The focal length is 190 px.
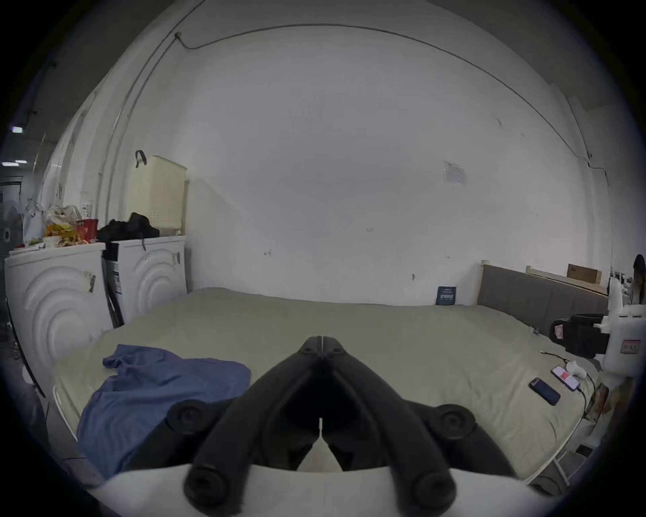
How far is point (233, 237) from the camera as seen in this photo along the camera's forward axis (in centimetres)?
119.9

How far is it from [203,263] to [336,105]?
1496 mm

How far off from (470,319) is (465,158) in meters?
1.191

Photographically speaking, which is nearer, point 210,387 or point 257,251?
point 210,387

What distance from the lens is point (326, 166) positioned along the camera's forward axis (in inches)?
44.57

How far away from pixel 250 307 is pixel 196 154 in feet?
4.079

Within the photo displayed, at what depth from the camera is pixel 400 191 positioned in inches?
44.84

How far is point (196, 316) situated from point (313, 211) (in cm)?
88.3

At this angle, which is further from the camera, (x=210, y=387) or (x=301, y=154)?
(x=301, y=154)

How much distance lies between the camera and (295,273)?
121.5 cm

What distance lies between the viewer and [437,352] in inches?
23.08

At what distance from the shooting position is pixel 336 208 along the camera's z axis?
1.163m

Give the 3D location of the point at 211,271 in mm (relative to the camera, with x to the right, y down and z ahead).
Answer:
(-813, 88, 1232)

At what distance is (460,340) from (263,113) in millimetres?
1823

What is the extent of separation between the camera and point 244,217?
118.2cm

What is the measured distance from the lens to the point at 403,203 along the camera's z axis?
3.767 feet

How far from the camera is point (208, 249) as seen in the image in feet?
3.983

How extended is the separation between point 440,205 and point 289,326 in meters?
1.221

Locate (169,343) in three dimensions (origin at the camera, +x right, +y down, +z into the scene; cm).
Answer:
(-53.2, 29.2, 47.4)

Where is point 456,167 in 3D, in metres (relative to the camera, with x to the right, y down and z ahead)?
(1.000, -0.688, 1.098)

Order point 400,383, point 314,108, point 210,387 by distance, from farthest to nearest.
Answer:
1. point 314,108
2. point 400,383
3. point 210,387

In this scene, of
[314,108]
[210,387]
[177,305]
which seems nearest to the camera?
[210,387]

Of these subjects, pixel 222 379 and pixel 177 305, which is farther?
pixel 177 305
